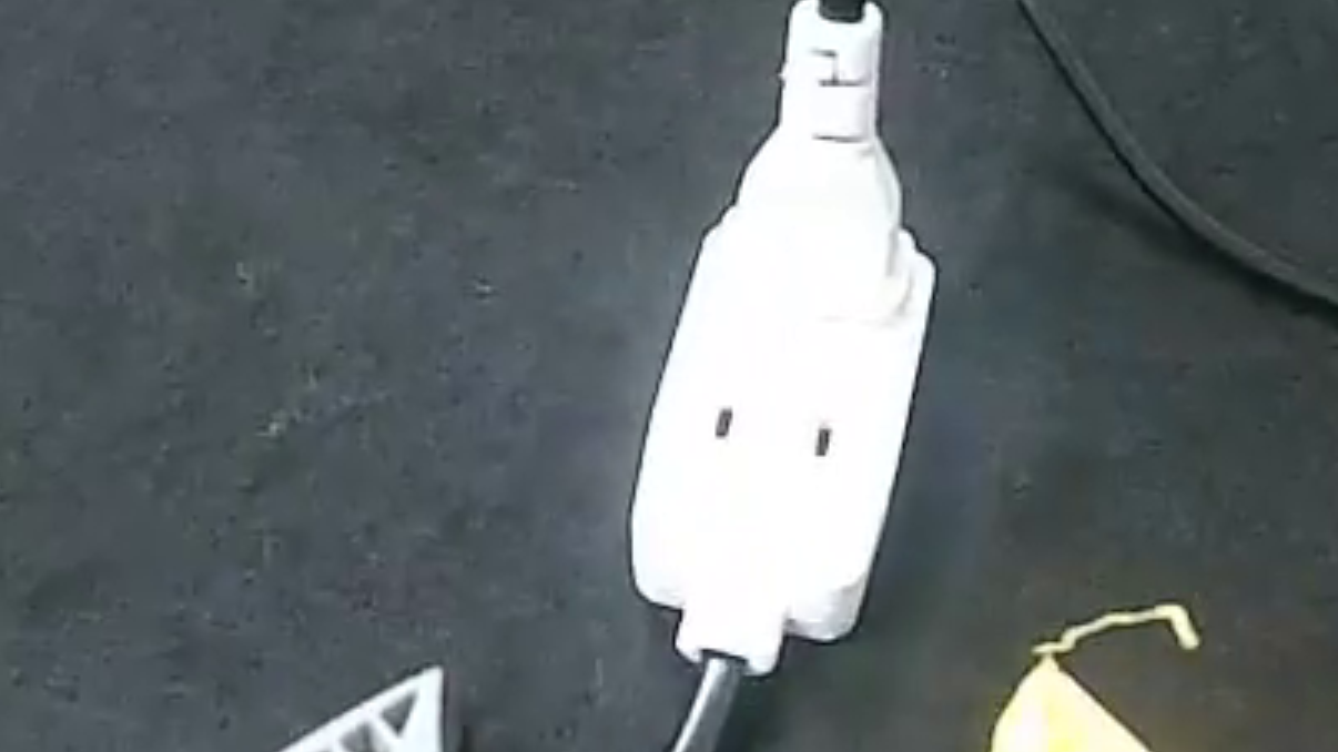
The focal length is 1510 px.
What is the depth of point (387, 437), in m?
0.204
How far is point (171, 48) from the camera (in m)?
0.243
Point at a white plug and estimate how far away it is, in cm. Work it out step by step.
Position in the image: (780, 417)
Edge pixels: (725, 653), (875, 8)
Span in the image = sqrt((875 - 725)**2 + (653 - 8)**2) = 662 px
True span ~ 7.2 cm
Distance from the camera = focal length * true span / span in the image = 1510 * 7.2 / 662 = 16.4 cm
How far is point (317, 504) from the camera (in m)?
0.201
